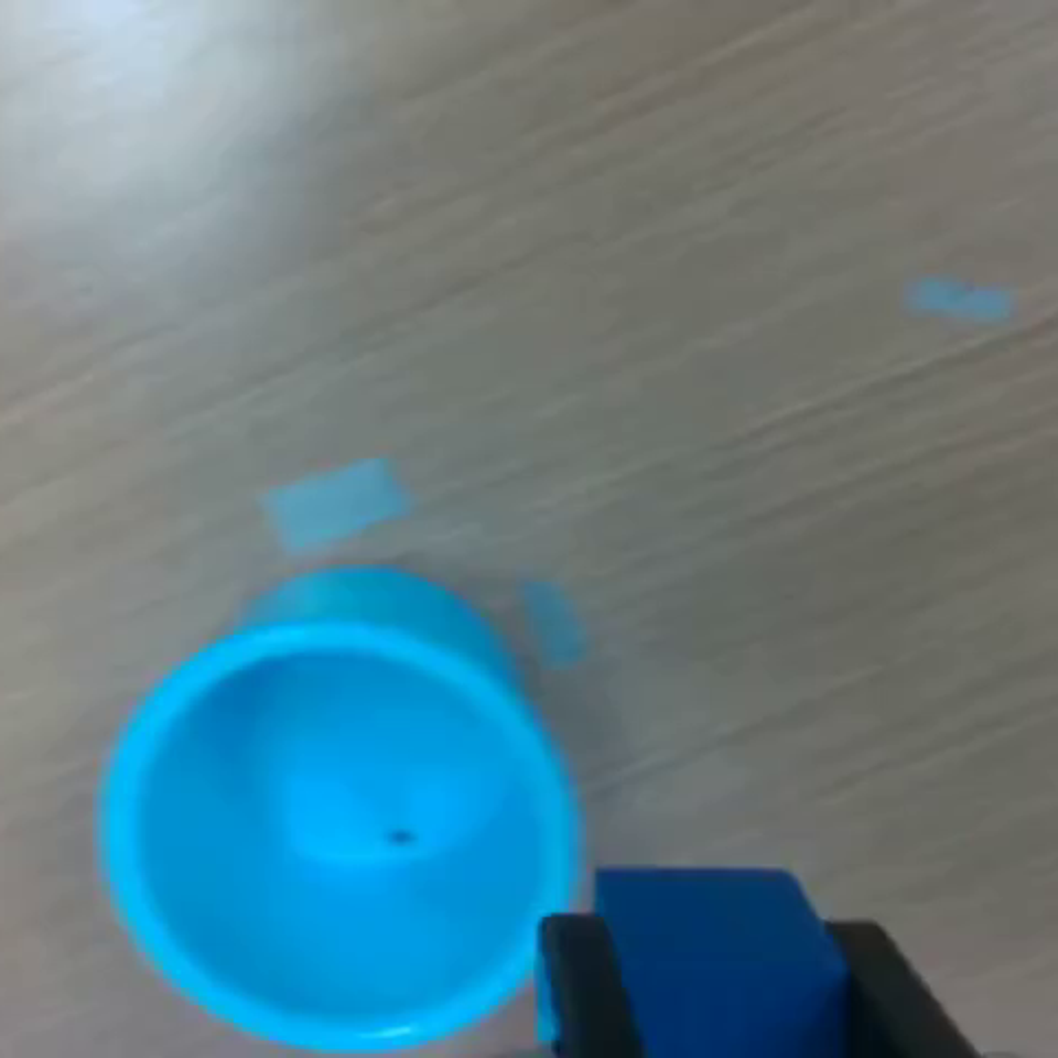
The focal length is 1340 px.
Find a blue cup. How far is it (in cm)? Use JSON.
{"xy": [340, 816], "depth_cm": 35.5}
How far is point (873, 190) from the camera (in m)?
0.32
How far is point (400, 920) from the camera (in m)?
0.33
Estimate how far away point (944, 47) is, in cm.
30.9
